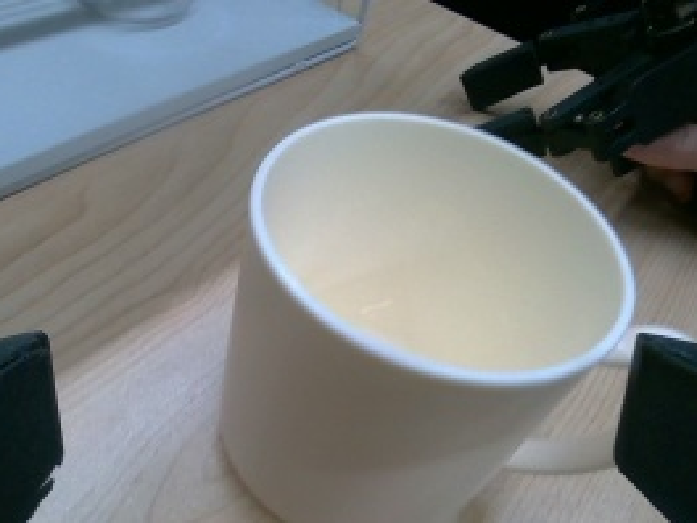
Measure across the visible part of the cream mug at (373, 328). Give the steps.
True size ≈ 7.2 cm
Endpoints: (236, 308), (597, 362)
Size in pixels = √((597 − 236)² + (362 − 308)²) = 365 px
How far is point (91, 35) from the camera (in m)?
0.296
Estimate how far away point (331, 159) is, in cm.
14.9
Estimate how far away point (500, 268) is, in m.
0.159
